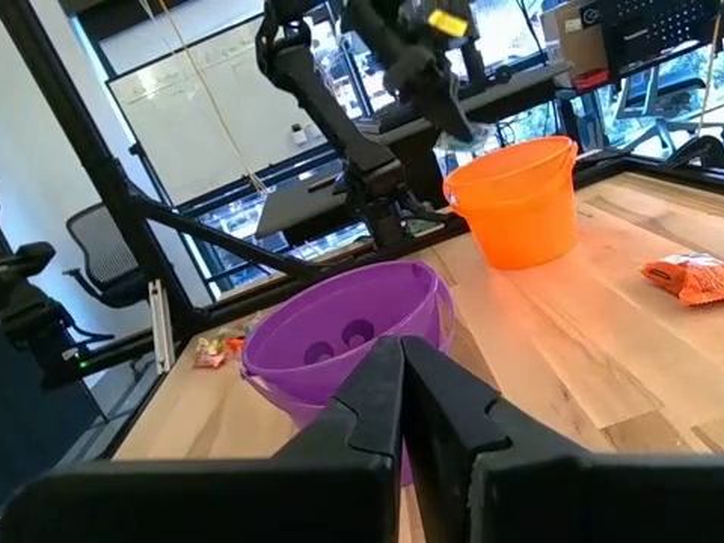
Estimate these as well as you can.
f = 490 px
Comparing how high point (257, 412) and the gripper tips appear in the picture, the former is lower.
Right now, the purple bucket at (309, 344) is 12.0 inches from the gripper tips.
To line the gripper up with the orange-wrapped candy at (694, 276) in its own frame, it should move 9.9 inches to the right and 3.2 inches down.
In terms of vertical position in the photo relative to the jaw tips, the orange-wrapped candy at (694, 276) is further up.
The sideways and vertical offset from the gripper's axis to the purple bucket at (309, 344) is 2.2 inches to the left and 5.6 inches down.
